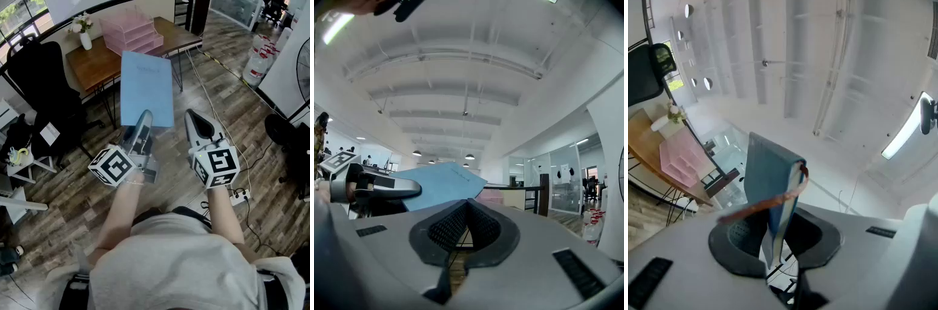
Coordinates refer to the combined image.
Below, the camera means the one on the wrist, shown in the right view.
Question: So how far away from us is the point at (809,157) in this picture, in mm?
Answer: 2344 mm

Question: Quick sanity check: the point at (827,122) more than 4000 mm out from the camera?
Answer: No

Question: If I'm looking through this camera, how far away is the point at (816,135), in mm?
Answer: 2754 mm

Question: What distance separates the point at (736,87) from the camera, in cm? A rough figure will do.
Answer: 379 cm

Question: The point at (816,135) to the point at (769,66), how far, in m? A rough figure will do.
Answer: 2.57 m

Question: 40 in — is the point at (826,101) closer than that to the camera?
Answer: No

